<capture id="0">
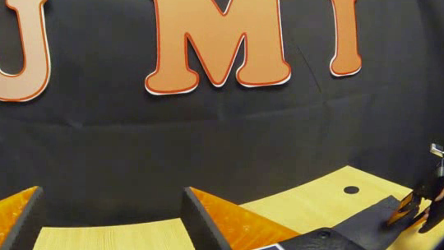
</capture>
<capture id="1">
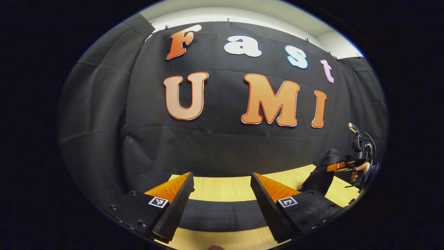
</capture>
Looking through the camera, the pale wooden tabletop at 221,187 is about 553 millimeters away.
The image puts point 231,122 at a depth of 599 millimeters.
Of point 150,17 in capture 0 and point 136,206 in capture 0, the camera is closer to point 150,17 in capture 0.
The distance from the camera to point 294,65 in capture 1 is 489 millimeters.
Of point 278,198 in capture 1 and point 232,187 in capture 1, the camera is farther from point 232,187 in capture 1.
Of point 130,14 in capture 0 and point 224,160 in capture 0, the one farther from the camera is point 224,160 in capture 0.
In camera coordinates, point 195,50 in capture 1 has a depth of 514 millimeters.
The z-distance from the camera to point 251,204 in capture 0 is 731 millimeters.
